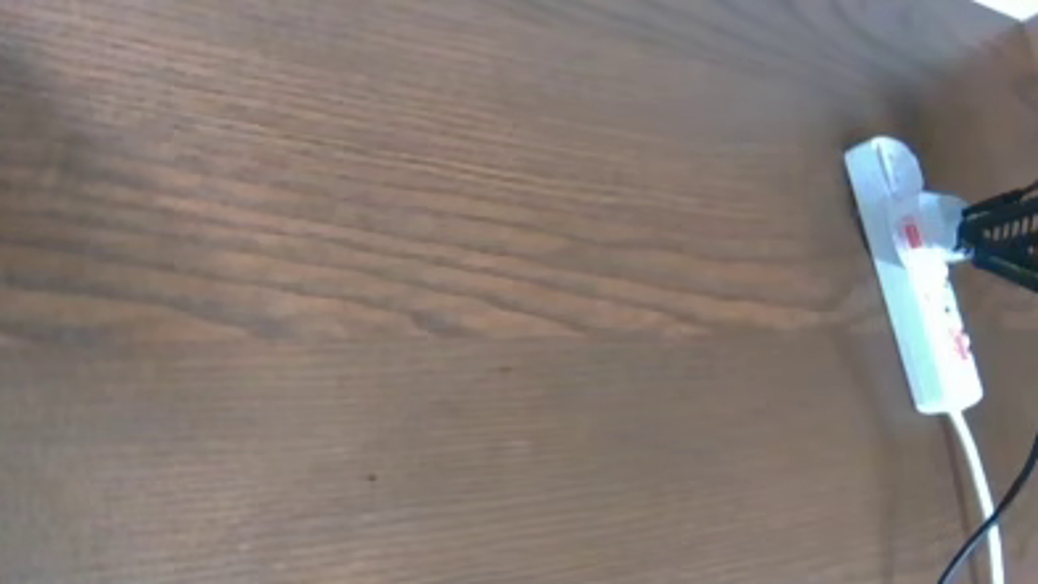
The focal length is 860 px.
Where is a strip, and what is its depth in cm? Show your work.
Pixel: (915, 273)
Opposite edges: (891, 139), (967, 408)
Size in the image = √((967 − 891)² + (408 − 139)²) = 280 px
Actual size ≈ 20.4 cm
Depth = focal length × actual size / size in the image = 860 × 20.4 / 280 = 62.7 cm
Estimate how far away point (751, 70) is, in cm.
61.2
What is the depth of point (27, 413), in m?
0.299
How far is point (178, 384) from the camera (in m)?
0.331
